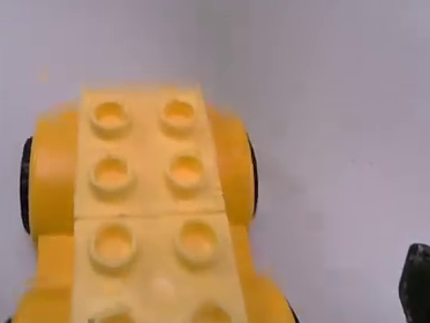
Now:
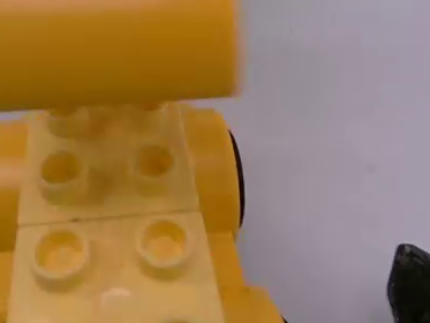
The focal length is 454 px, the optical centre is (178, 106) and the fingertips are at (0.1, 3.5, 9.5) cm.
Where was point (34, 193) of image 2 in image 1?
[86, 190]
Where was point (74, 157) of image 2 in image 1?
[119, 160]
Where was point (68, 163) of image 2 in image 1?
[115, 165]
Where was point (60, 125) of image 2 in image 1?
[106, 131]
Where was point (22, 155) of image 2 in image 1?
[73, 153]
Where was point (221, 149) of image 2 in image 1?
[240, 152]
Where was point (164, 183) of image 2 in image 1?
[196, 188]
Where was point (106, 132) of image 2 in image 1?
[146, 138]
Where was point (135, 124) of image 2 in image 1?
[170, 132]
